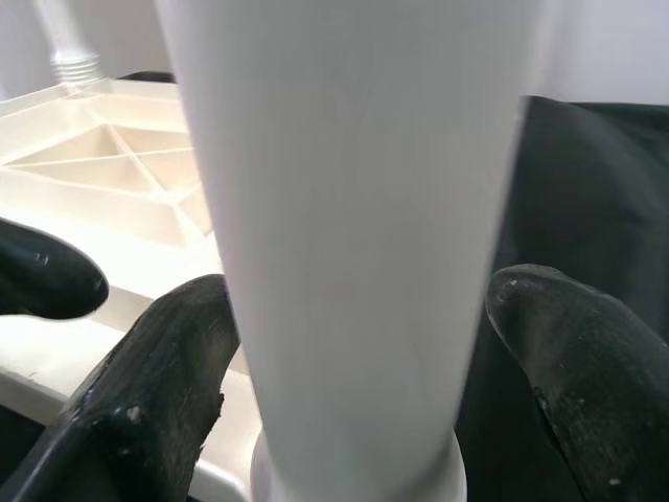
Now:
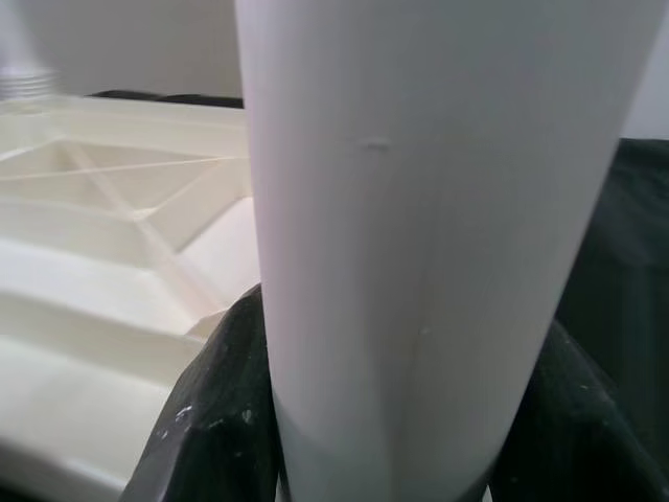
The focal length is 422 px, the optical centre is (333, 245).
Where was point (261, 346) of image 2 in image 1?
on the gripper
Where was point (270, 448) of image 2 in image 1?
on the gripper
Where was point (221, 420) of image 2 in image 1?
on the gripper
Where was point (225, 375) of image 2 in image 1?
on the gripper
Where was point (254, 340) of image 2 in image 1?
on the gripper
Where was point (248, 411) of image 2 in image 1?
on the gripper
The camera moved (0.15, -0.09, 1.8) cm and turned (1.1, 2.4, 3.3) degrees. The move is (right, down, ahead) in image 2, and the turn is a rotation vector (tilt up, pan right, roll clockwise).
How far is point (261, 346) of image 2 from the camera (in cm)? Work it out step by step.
Match in image 1: it moves with the camera, so can't triangulate
Estimated depth ≈ 6.4 cm
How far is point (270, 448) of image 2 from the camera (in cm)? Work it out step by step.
Match in image 1: it moves with the camera, so can't triangulate
Estimated depth ≈ 6.0 cm
